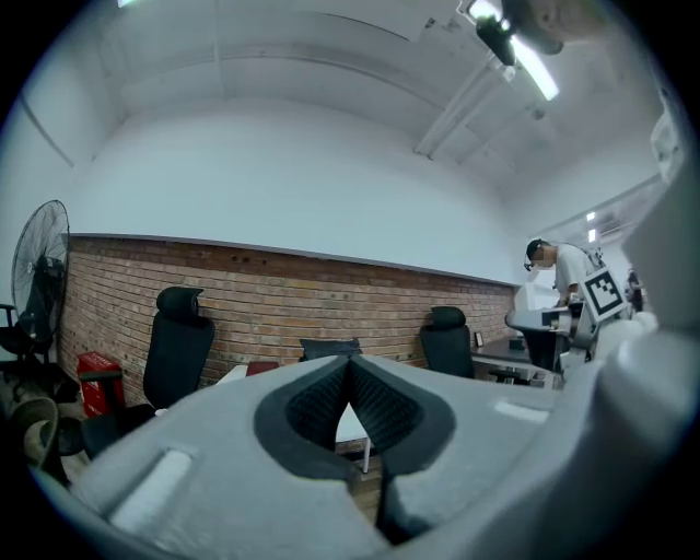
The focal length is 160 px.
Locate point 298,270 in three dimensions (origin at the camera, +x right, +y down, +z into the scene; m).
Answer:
(-0.319, -0.039, 1.001)

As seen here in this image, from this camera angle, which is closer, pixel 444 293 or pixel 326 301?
pixel 326 301

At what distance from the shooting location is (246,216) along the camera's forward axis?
0.83 m

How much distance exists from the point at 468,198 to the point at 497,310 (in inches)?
53.89

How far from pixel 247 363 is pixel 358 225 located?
3.522 ft

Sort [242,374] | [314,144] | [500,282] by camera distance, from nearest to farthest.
[242,374]
[314,144]
[500,282]

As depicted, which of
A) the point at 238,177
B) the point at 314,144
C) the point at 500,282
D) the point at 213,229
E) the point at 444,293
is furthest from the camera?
the point at 500,282

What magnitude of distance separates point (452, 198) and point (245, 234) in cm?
186.9

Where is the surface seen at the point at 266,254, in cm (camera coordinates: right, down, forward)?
(-51.6, -14.1, 95.9)

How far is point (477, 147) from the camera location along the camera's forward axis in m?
1.50

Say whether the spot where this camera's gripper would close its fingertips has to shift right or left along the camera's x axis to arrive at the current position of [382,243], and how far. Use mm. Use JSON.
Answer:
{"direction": "right", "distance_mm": 209}

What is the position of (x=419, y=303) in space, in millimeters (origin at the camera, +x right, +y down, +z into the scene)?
(546, 207, 1217)

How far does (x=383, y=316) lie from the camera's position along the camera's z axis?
3.617 ft

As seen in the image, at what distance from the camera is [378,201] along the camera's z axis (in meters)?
1.13

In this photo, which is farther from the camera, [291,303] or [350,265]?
[350,265]

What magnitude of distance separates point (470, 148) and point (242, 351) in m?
3.17

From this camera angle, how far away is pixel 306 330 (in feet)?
3.08

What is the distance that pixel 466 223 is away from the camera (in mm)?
1447

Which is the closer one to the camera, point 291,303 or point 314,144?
point 291,303

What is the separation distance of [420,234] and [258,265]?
1159mm

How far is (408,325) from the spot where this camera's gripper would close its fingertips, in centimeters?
116.2

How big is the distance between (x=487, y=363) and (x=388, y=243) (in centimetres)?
126.8

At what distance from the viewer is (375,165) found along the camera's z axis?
121.9 cm

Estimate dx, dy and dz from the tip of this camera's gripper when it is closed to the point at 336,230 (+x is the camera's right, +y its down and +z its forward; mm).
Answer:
(-87, -339, 872)

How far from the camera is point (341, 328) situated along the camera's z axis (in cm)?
100.4

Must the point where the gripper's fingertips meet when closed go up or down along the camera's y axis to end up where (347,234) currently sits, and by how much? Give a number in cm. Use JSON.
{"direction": "up", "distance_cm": 31.5}

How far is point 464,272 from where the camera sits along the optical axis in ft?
4.15
